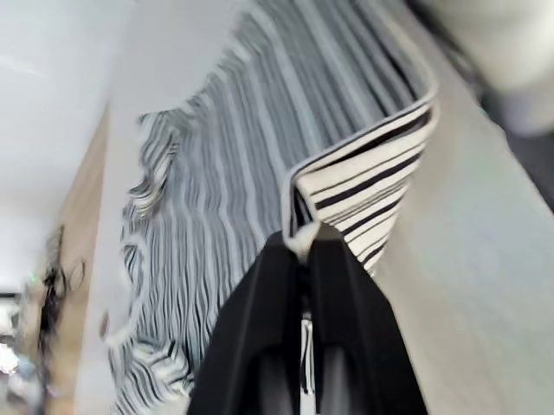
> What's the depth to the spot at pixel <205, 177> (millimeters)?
About 271 millimeters from the camera.
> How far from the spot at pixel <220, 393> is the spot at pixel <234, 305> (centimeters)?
Roughly 1.9 centimeters.
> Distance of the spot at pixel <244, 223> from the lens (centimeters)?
Approximately 21.4 centimeters.
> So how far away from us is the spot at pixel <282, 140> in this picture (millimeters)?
200 millimeters or so.
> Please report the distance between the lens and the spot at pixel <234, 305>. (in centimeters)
Roughly 6.2 centimeters.
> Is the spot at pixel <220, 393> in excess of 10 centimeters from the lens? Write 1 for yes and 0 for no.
0
